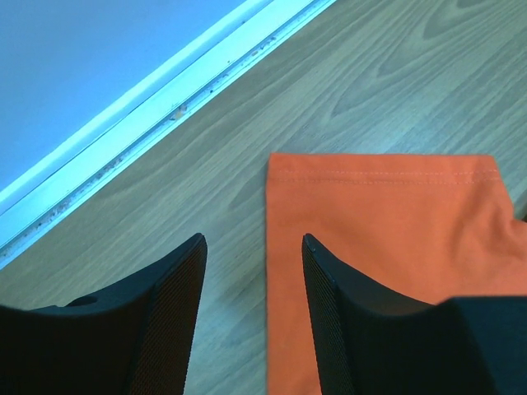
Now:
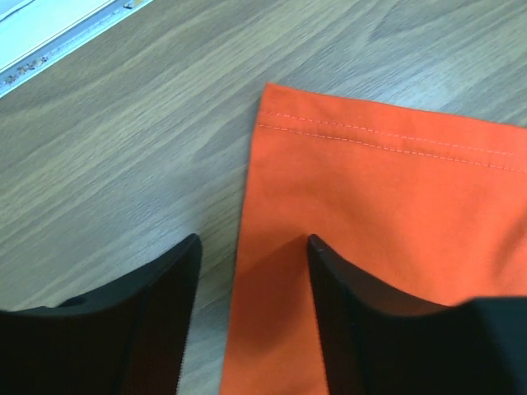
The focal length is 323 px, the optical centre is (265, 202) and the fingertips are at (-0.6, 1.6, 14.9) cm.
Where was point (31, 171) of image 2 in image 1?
[122, 232]
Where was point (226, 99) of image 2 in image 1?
[244, 167]
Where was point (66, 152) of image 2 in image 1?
[144, 216]
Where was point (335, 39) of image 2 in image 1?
[310, 119]
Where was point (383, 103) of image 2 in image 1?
[348, 153]
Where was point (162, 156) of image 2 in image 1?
[207, 210]
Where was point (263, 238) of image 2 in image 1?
[283, 255]
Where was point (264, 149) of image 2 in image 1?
[275, 194]
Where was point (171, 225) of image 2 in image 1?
[217, 256]
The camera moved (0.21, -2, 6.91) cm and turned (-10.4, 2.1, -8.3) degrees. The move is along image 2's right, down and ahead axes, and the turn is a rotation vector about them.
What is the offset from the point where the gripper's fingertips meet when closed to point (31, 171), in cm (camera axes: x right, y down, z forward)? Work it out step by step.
Match in image 1: (122, 232)
Lens distortion: small
Without the rotation = (122, 232) rotated by (10.4, -2.1, 8.3) degrees = (108, 151)
Disparity in x = 108 - 31 = 77 px
Pixels from centre = 108 - 265 = -157 px
Depth = (focal length · move right - pixels from centre · move ahead) / disparity = (323 · 0.21 - (-157) · 6.91) / 77 = (67.83 - (-1084.87)) / 77 = 1152.7 / 77 = 15.0 cm
Right of the camera = (x - centre x) · depth / focal length = (31 - 265) · 15.0 / 323 = -10.9 cm
Down from the camera = (y - centre y) · depth / focal length = (171 - 202) · 15.0 / 323 = -1.4 cm
From the fingertips = (right, down, depth) - fingertips = (-10.9, -1.4, 15.0) - (-0.6, 1.6, 14.9) = (-10.3, -3.0, 0.1) cm
Between the fingers? no
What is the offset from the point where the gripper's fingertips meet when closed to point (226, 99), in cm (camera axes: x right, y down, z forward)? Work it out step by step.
Match in image 1: (244, 167)
Lens distortion: small
Without the rotation = (244, 167) rotated by (10.4, -2.1, 8.3) degrees = (241, 102)
Disparity in x = 241 - 226 = 15 px
Pixels from centre = 241 - 265 = -24 px
Depth = (focal length · move right - pixels from centre · move ahead) / disparity = (323 · 0.21 - (-24) · 6.91) / 15 = (67.83 - (-165.84)) / 15 = 233.67 / 15 = 15.6 cm
Right of the camera = (x - centre x) · depth / focal length = (226 - 265) · 15.6 / 323 = -1.9 cm
Down from the camera = (y - centre y) · depth / focal length = (99 - 202) · 15.6 / 323 = -5.0 cm
From the fingertips = (right, down, depth) - fingertips = (-1.9, -5.0, 15.6) - (-0.6, 1.6, 14.9) = (-1.3, -6.6, 0.7) cm
Between the fingers? no
